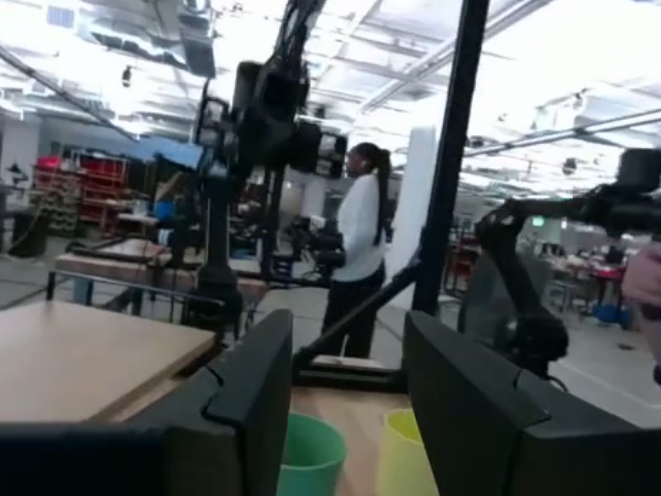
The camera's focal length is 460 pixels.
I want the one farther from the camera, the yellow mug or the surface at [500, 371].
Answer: the yellow mug
